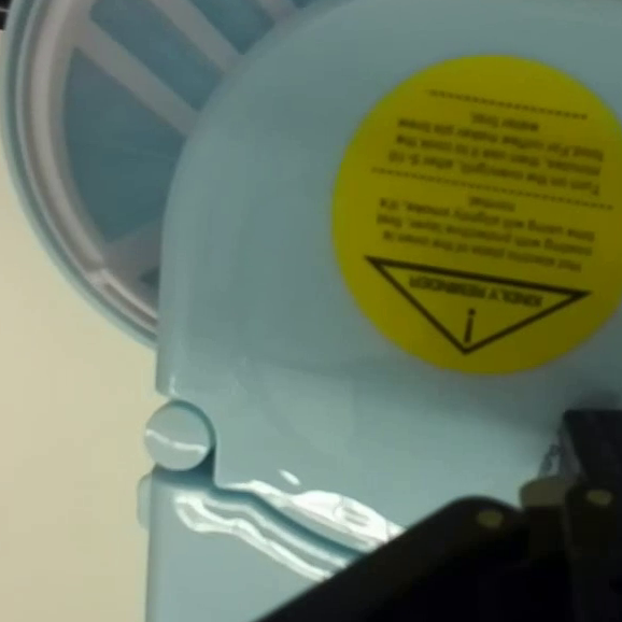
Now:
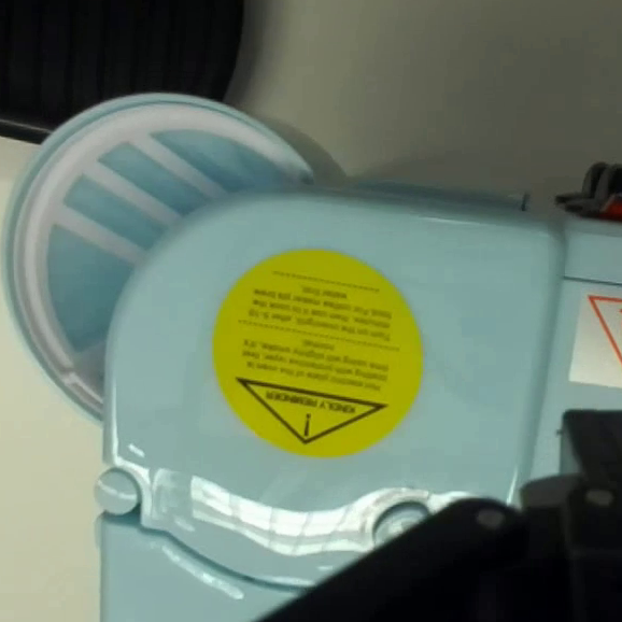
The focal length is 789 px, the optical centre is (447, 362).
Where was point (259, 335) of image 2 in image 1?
[404, 190]
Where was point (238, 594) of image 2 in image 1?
hidden
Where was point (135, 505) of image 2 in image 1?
[204, 456]
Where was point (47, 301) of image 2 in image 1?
[65, 164]
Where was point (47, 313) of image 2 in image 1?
[65, 182]
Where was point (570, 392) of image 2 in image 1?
out of view
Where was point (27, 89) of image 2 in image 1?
out of view
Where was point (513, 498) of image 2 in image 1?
out of view
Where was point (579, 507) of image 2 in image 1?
on the gripper
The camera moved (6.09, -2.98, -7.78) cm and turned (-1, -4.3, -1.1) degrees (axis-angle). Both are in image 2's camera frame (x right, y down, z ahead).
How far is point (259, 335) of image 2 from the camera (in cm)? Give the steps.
In image 1: (404, 190)
Lens distortion: small
Corrected for the turn = (404, 190) rotated by (1, 4.3, 1.1) degrees = (467, 175)
Parallax in x = 467 - 259 = 208 px
Pixels from centre = 467 - 447 = 20 px
Depth = (focal length * move right - pixels from centre * move ahead) / parallax = (789 * 6.09 - 20 * (-7.78)) / 208 = (4805.01 - (-155.6)) / 208 = 4960.61 / 208 = 23.8 cm
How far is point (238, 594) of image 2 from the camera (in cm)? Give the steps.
In image 1: hidden, so can't triangulate
Depth ~ 26.3 cm
